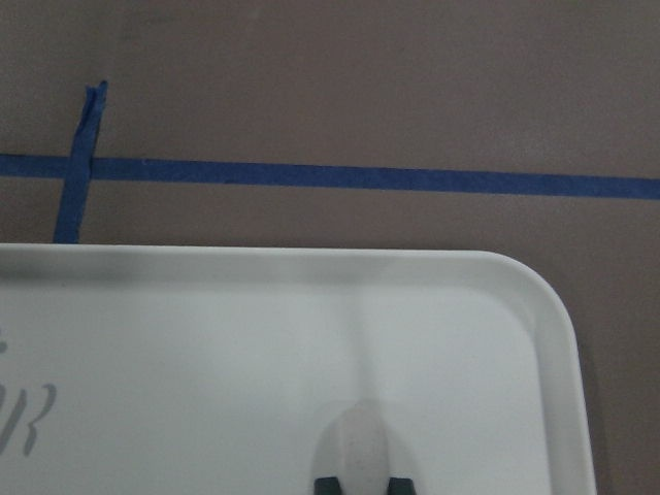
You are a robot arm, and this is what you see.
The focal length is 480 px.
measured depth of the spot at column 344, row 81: 0.22 metres
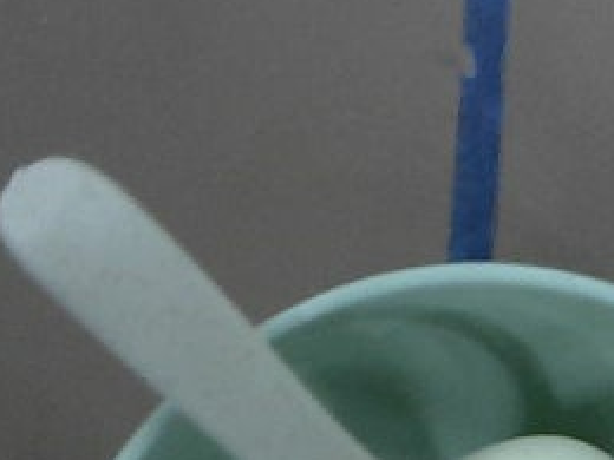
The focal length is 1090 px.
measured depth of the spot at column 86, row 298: 0.17 metres
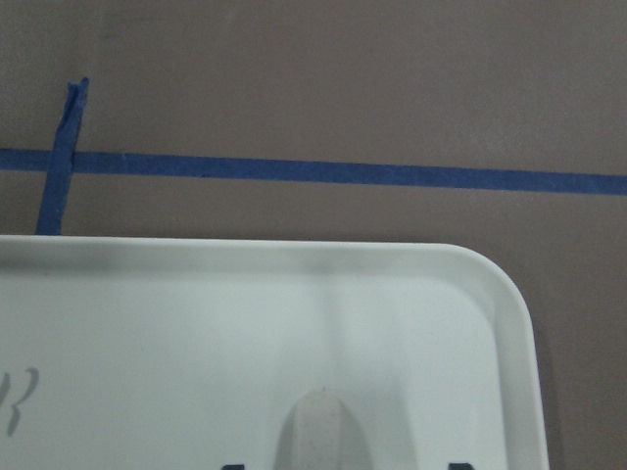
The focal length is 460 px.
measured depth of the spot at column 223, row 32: 0.22 metres
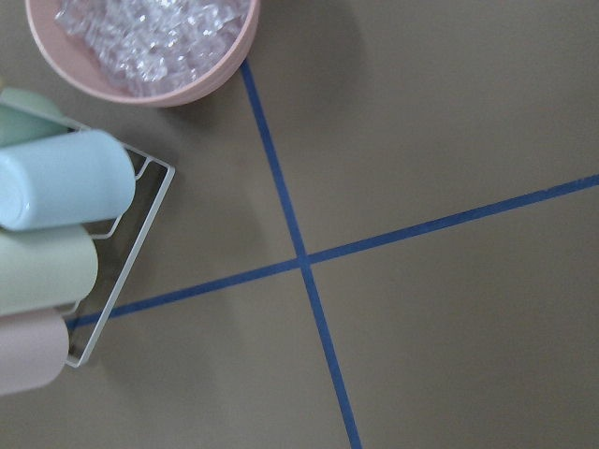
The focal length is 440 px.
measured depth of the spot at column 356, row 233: 0.42 metres
